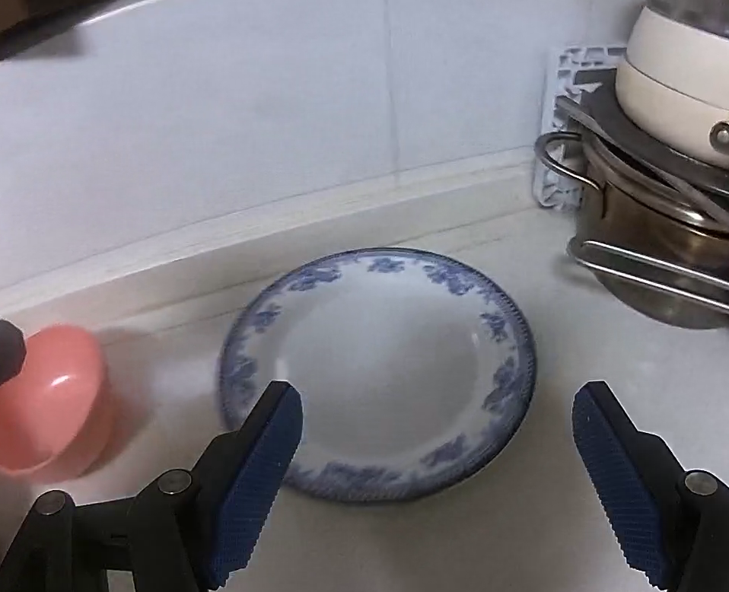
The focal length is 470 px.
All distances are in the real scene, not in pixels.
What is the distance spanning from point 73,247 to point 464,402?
33.8 cm

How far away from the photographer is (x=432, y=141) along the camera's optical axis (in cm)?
37.3

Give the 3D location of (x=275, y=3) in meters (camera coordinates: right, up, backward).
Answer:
(-0.068, 0.194, -0.269)

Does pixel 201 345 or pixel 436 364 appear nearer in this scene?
pixel 436 364

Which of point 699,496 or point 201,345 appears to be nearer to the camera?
point 699,496

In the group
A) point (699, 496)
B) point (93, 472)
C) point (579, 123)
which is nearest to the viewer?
point (699, 496)

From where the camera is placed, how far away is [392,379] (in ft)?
1.032

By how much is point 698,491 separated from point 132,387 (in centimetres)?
36.4

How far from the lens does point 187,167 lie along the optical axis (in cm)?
33.4

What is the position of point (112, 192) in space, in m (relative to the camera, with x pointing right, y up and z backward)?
(-0.203, 0.076, -0.328)

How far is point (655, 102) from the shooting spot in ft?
0.790

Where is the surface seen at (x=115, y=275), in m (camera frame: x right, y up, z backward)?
(-0.217, 0.014, -0.365)

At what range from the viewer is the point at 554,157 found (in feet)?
1.127

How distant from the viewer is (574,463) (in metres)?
0.250

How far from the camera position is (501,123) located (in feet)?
1.235

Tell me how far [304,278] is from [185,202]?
4.54 inches

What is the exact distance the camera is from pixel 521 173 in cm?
40.4

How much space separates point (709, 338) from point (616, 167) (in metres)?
0.156

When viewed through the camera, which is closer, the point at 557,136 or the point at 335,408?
the point at 335,408

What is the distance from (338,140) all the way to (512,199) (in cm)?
17.6

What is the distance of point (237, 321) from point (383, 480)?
0.167 metres

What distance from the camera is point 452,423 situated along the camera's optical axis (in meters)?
0.284

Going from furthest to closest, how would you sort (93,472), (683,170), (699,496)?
(93,472), (683,170), (699,496)
